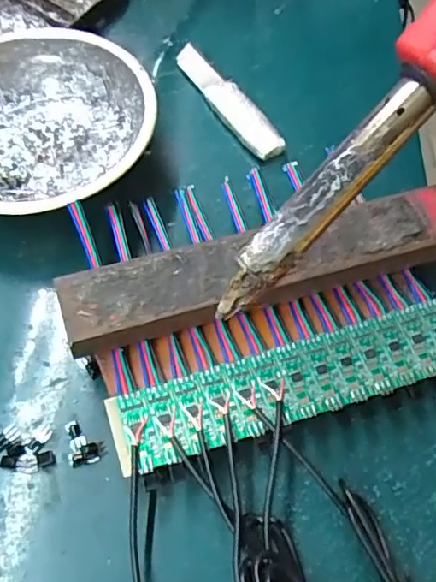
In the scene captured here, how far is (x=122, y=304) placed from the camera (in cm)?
23.7

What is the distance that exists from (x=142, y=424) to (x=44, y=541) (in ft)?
0.199

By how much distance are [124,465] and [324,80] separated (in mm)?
267

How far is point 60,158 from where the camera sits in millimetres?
297

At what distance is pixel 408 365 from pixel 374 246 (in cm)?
5.6

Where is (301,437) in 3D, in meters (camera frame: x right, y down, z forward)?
(0.036, 0.064, 0.254)

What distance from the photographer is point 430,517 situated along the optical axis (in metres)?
0.243

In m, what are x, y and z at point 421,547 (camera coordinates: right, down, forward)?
(0.082, 0.103, 0.237)

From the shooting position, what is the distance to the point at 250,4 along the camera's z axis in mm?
393

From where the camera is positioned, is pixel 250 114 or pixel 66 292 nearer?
pixel 66 292

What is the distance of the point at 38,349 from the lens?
0.269 metres

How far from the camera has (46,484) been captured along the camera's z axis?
0.240 meters

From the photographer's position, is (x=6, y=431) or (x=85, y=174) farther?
(x=85, y=174)

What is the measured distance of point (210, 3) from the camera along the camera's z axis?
39.4 cm

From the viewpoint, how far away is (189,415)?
23.9 centimetres

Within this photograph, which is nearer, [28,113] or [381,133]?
[381,133]

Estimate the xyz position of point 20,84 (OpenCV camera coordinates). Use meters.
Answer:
(-0.121, -0.126, 0.335)

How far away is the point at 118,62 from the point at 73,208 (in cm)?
10.3

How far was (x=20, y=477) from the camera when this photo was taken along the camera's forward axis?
0.791ft

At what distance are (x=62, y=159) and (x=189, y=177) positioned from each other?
71mm

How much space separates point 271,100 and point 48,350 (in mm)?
204

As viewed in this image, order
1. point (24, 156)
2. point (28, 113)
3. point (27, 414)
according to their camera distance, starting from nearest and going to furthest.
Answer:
point (27, 414)
point (24, 156)
point (28, 113)

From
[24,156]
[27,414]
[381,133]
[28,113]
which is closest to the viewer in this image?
[381,133]
